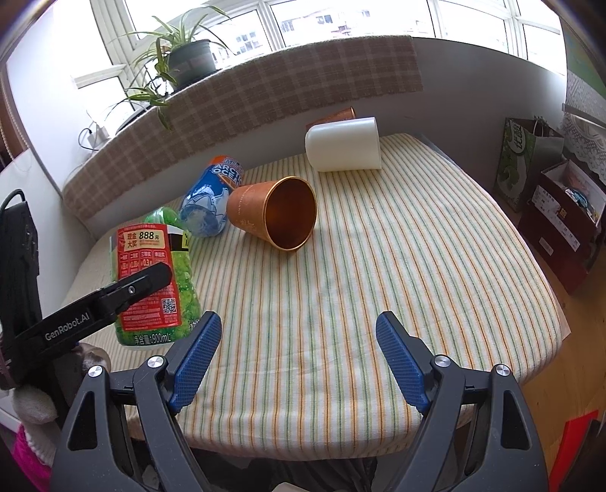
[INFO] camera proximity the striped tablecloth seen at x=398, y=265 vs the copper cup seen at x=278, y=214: striped tablecloth
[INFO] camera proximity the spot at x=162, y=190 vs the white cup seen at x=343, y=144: white cup seen at x=343, y=144
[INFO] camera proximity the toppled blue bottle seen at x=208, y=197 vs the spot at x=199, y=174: toppled blue bottle seen at x=208, y=197
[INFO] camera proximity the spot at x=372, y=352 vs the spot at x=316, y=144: spot at x=372, y=352
